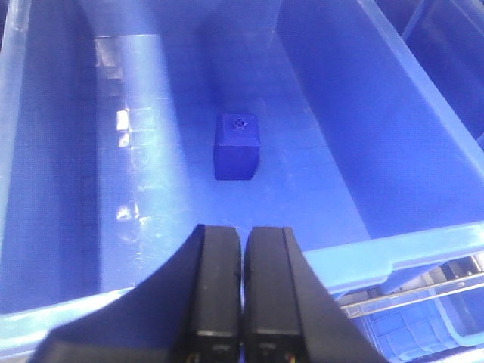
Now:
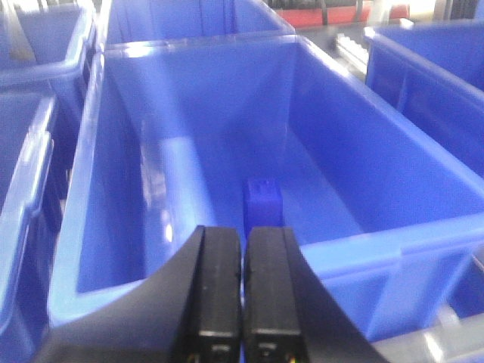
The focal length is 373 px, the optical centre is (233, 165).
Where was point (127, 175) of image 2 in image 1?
[77, 88]
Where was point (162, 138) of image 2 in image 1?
[122, 34]
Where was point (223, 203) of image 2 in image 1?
[192, 128]
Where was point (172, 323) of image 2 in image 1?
on the gripper
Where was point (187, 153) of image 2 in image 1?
[152, 56]
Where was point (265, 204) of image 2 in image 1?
[241, 149]
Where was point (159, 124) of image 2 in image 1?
[118, 15]
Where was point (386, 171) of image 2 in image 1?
[382, 124]
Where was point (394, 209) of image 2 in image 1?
[382, 167]
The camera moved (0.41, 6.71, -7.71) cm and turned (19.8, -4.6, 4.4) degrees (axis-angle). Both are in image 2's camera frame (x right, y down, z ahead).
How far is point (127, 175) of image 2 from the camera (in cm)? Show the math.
In image 1: (77, 88)
Lens distortion: small
Without the rotation = (77, 88) rotated by (-19.8, 4.6, -4.4) degrees = (112, 229)
Parallax in y = 229 − 175 = 54 px
Pixels from centre = 229 − 165 = 64 px
Depth = (focal length × move down − pixels from centre × move ahead) ÷ parallax = (373 × 6.71 − 64 × (-7.71)) ÷ 54 = (2502.83 − (-493.44)) ÷ 54 = 2996.27 ÷ 54 = 55.5 cm
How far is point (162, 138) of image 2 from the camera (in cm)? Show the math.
In image 1: (122, 34)
Lens distortion: small
Without the rotation = (122, 34) rotated by (-19.8, 4.6, -4.4) degrees = (155, 176)
Parallax in y = 176 − 138 = 38 px
Pixels from centre = 176 − 165 = 11 px
Depth = (focal length × move down − pixels from centre × move ahead) ÷ parallax = (373 × 6.71 − 11 × (-7.71)) ÷ 38 = (2502.83 − (-84.81)) ÷ 38 = 2587.64 ÷ 38 = 68.1 cm
